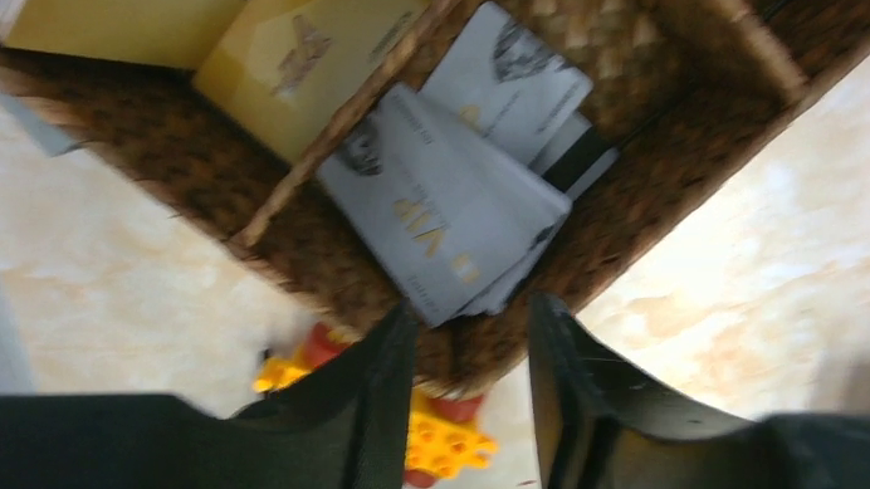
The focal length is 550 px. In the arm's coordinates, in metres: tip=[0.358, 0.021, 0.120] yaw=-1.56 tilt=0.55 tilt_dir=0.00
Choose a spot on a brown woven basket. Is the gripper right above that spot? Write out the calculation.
Brown woven basket: at (712, 27)
Where the gripper would land: (478, 237)
Offset right in the image ≈ 0.071 m
Offset up in the image ≈ 0.074 m
Image right, in the arm's axes = (cos(yaw), sin(yaw)) = (cos(-1.56), sin(-1.56)) = (0.011, -1.000)
Image up, in the arm's axes = (-sin(yaw), cos(yaw)) = (1.000, 0.011)
Move = offset right × image right + offset up × image up = 0.071 × (0.011, -1.000) + 0.074 × (1.000, 0.011) = (0.075, -0.070) m
Target = tip + move = (0.358, 0.021) + (0.075, -0.070) = (0.433, -0.049) m
Length of the move = √(0.075² + (-0.070)²) = 0.103 m
Lined up (within 0.02 m)? 0.103 ≥ 0.02, so no
